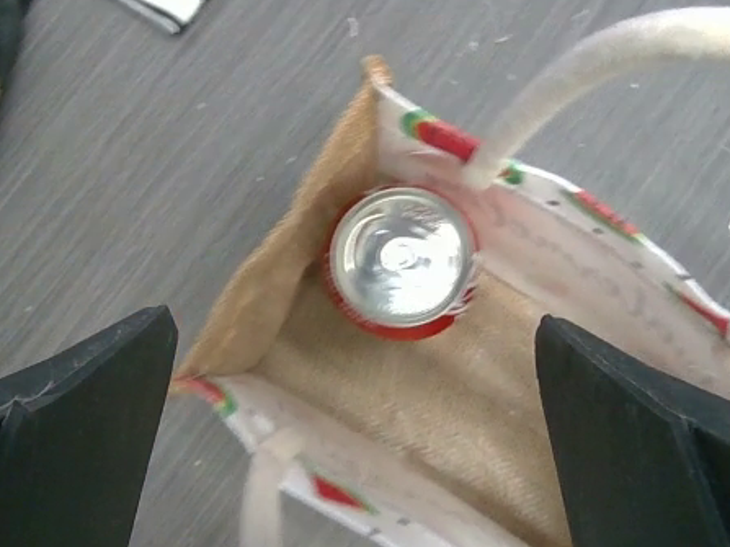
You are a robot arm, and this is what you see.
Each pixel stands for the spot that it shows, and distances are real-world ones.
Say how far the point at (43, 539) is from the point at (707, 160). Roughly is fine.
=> Just about 38 cm.
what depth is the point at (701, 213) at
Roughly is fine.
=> Maybe 36 cm.
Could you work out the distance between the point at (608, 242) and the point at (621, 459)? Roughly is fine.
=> Looks like 14 cm.
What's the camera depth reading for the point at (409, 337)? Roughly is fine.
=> Its depth is about 26 cm.
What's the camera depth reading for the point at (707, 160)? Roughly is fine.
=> Around 36 cm.
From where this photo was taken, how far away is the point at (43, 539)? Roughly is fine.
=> 9 cm from the camera.
